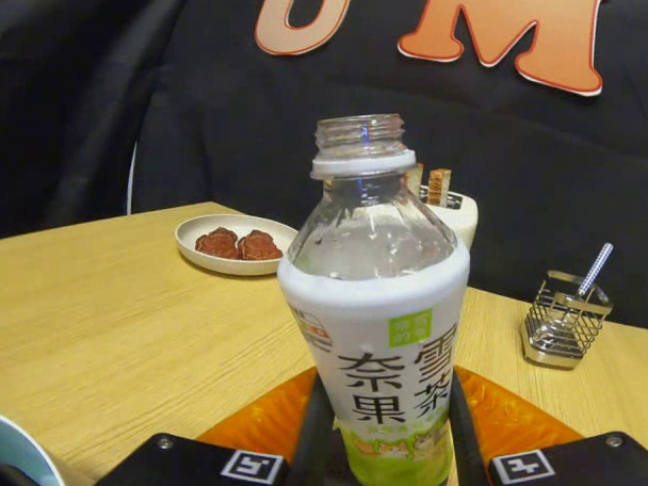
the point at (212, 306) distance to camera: 376 mm
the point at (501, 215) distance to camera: 495 mm
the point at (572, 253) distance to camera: 445 mm
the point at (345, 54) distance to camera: 582 mm
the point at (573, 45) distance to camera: 361 mm
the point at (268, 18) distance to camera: 680 mm
